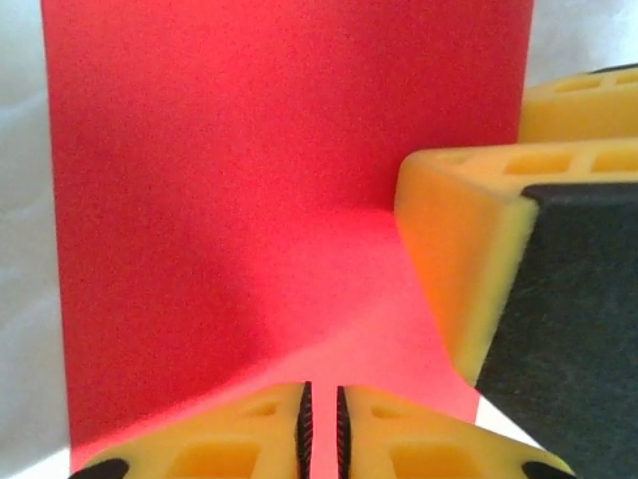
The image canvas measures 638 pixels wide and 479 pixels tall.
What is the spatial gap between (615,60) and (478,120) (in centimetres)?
9.0

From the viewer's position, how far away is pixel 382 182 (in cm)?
10.7

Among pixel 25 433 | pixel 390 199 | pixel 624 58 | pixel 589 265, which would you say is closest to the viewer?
pixel 589 265

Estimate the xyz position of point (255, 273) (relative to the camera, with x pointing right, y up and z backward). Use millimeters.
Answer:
(-13, -7, -103)

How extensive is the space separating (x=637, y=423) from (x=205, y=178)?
76 mm

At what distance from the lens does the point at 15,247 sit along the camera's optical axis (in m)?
0.077

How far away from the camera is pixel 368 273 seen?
0.115 metres

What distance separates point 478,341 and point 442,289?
11 mm

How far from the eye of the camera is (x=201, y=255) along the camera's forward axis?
3.77 inches

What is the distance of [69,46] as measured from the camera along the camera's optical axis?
7.3 centimetres

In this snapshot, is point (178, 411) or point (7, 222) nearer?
point (7, 222)

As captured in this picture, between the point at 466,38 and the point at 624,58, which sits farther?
the point at 624,58

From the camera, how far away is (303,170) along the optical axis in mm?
99

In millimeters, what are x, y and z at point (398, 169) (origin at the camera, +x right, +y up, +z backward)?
(17, 15, -107)

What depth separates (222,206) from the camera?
94 millimetres

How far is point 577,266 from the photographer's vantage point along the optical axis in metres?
0.066

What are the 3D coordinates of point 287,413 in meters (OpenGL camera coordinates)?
(-0.005, -0.026, -0.078)

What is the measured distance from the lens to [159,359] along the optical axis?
9.8 cm

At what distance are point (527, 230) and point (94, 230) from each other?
6.6 cm

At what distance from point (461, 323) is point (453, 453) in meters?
0.020

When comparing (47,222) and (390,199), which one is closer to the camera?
(47,222)

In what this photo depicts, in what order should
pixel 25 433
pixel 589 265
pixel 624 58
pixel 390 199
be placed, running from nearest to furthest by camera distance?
1. pixel 589 265
2. pixel 25 433
3. pixel 390 199
4. pixel 624 58
